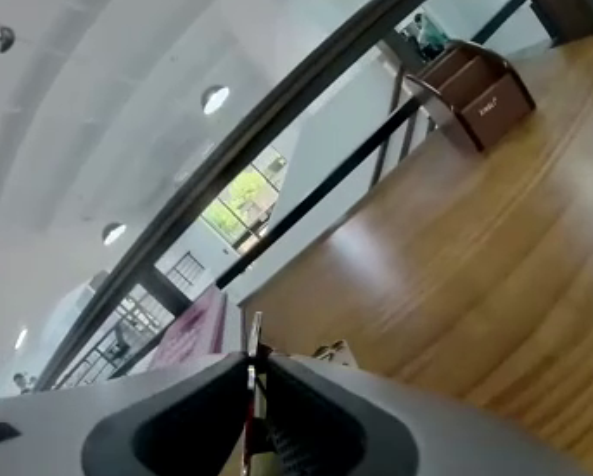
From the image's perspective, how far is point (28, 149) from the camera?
2331mm

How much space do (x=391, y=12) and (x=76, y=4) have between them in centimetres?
337.3

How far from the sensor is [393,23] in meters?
0.496

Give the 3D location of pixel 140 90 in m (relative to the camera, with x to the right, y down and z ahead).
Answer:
(-2.543, -2.444, 3.459)

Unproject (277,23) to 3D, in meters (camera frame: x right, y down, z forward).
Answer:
(-0.178, -2.891, 2.871)

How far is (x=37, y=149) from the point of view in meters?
2.469

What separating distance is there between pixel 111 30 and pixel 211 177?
11.798 ft

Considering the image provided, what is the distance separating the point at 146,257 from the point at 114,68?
3834 mm

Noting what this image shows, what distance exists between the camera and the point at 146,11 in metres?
2.356

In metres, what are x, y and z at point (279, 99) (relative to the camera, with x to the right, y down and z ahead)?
(-0.032, -0.298, 0.517)

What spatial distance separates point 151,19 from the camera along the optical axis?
253.5 centimetres

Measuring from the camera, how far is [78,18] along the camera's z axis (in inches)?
66.81

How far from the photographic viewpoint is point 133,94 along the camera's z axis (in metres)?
3.393

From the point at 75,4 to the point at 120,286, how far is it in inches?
129.91

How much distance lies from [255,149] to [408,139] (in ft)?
6.008

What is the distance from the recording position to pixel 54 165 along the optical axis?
295.1cm

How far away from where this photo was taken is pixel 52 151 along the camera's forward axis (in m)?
2.757
